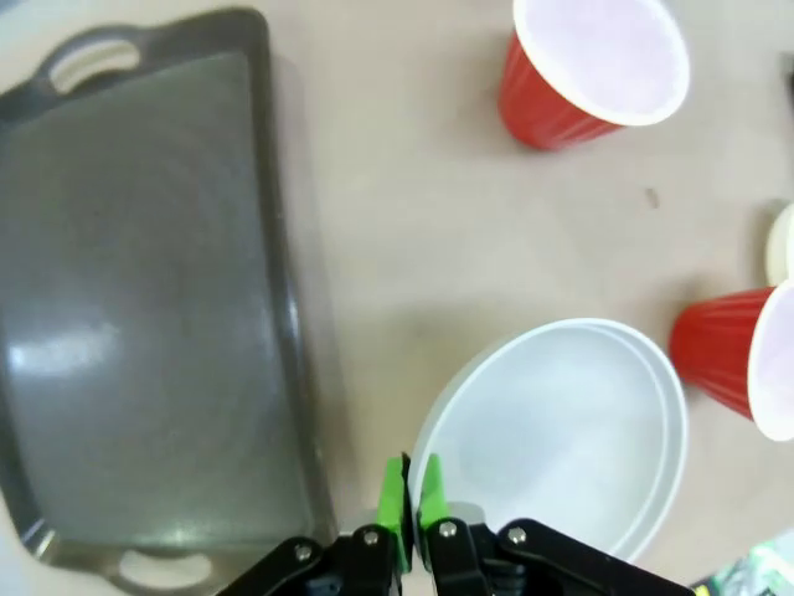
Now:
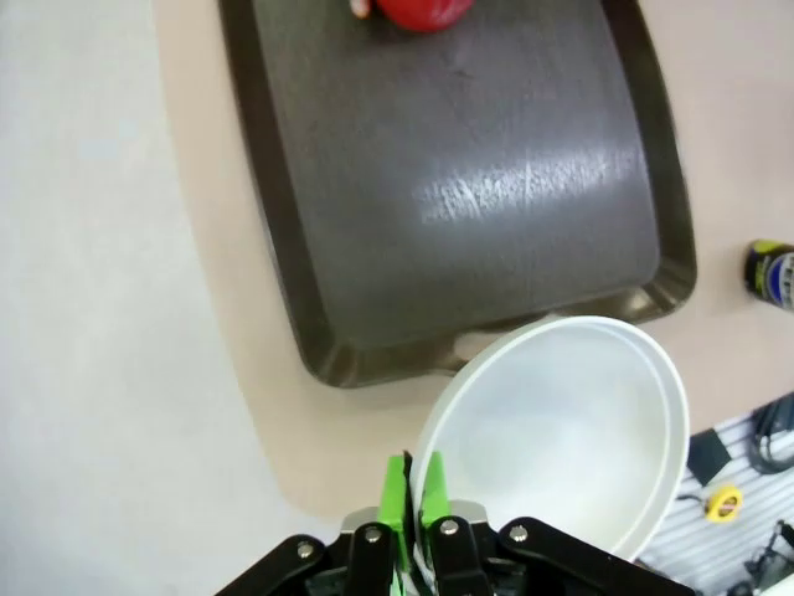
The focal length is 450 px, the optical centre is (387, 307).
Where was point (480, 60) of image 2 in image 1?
[109, 311]
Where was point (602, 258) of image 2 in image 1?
[253, 518]
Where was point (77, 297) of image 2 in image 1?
out of view
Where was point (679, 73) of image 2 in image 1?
[375, 298]
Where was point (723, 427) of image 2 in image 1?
out of view
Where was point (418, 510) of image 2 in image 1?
on the gripper
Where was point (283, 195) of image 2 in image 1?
out of view
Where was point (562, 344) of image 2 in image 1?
moved
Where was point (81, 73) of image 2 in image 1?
out of view
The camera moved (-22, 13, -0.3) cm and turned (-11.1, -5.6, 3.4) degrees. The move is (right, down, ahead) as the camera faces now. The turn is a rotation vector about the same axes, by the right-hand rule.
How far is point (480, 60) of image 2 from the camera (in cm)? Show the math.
Match in image 1: (109, 311)
Lens distortion: too large to triangulate
Depth ~ 27.2 cm
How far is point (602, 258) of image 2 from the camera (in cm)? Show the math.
Match in image 1: (253, 518)
Lens distortion: too large to triangulate
Depth ~ 31.4 cm
